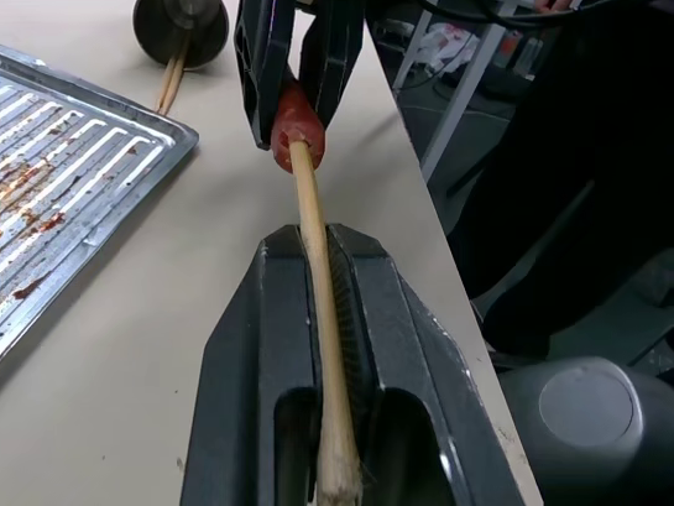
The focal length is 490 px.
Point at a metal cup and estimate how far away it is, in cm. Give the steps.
Position in the image: (181, 4)
Edges: (139, 42), (222, 1)
Size in pixels = √((222 - 139)² + (42 - 1)²) = 93 px
Physical size ≈ 6.0 cm
Distance from the camera = focal length × physical size / size in pixels = 490 × 6.0 / 93 = 31.6 cm
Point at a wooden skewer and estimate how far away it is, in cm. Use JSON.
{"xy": [337, 463], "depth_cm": 6.3}
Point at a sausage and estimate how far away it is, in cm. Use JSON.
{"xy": [296, 123], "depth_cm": 13.8}
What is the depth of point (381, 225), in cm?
23.1
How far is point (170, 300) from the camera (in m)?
0.170
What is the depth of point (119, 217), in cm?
19.0
